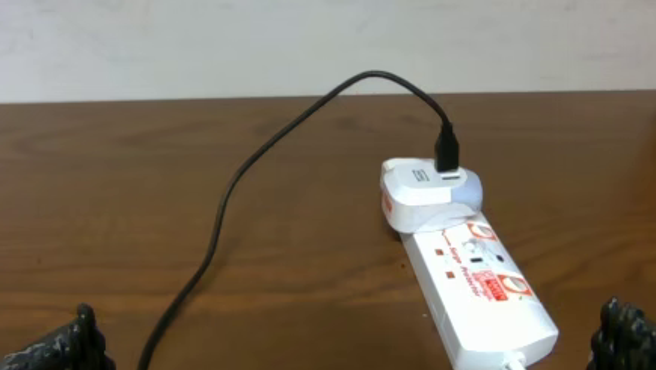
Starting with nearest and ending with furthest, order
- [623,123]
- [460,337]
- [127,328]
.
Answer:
1. [460,337]
2. [127,328]
3. [623,123]

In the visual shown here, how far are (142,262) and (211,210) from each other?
72 millimetres

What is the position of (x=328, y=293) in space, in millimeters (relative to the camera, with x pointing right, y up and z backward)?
(0, -72, -324)

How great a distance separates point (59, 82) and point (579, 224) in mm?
560

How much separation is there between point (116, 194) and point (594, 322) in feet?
1.234

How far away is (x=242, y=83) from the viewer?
0.597 m

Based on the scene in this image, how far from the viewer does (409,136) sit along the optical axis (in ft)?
1.692

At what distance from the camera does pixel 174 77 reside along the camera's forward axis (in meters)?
0.581

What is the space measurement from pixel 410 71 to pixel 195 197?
328mm

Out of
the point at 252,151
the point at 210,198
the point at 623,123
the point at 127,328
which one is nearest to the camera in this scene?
the point at 127,328

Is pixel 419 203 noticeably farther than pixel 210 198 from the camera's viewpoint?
No

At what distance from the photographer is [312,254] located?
357 mm

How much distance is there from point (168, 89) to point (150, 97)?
0.077 feet

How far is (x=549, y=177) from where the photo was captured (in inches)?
17.80

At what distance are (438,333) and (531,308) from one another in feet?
0.185

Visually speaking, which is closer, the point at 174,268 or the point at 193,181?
the point at 174,268

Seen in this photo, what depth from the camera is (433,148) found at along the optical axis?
0.493m

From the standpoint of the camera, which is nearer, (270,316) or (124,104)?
(270,316)

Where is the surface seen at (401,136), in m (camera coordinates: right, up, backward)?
(0.078, 0.051, -0.515)

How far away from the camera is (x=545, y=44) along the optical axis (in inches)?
23.98

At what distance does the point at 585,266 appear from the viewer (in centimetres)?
34.9

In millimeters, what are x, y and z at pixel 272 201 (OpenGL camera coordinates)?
(-46, -14, -413)

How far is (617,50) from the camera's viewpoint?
621mm
